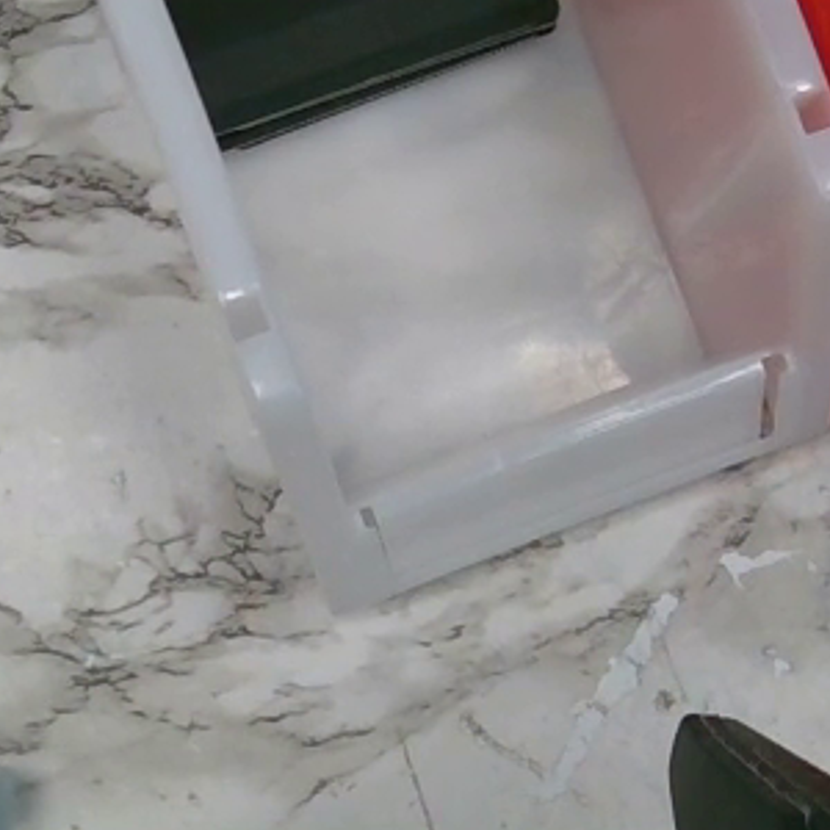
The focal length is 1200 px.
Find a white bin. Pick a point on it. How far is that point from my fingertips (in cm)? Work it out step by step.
Where the fingertips would meet: at (329, 744), depth ≈ 14.9 cm
White bin: at (527, 261), depth ≈ 29.2 cm
Ahead = object depth - fingertip depth = 29.2 - 14.9 = 14.3 cm
Right of the fingertips ≈ 4.1 cm
Down from the fingertips ≈ -10.0 cm
Distance = sqrt(ahead^2 + right^2 + down^2) = sqrt(14.3^2 + 4.1^2 + (-10.0)^2) = 17.9 cm
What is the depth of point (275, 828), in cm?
29.1
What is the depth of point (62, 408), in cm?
28.8
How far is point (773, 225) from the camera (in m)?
0.236
